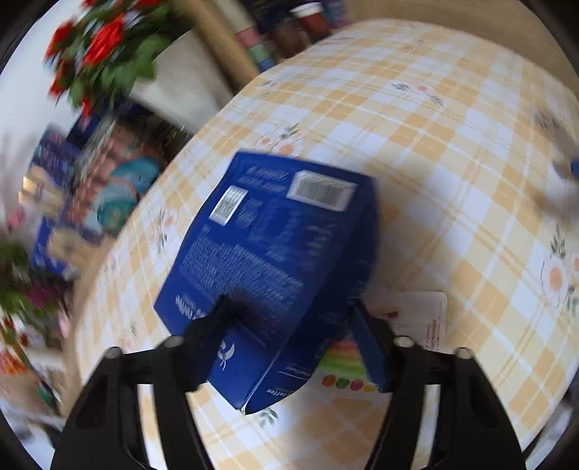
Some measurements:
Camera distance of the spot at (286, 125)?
21.8 cm.
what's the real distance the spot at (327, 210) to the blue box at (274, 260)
3.6 cm.
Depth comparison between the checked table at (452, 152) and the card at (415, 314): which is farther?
The checked table.
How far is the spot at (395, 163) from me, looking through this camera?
14.5 cm.
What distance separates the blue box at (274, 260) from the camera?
10.9 cm.
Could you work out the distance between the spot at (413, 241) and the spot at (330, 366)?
9.0 cm.
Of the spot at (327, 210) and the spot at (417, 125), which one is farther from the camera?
The spot at (417, 125).
